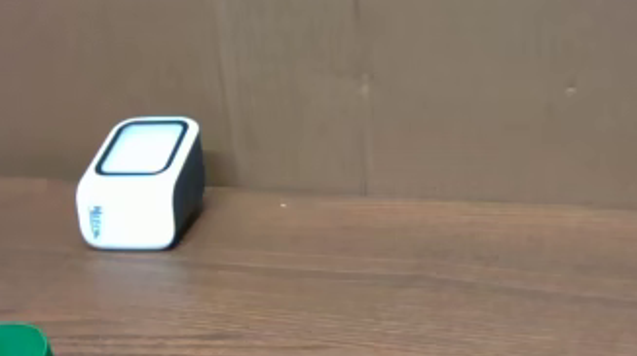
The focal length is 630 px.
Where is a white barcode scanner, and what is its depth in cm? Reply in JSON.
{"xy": [143, 183], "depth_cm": 54.9}
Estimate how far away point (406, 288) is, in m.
0.490
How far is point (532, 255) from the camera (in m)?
0.527
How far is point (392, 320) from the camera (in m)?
0.452
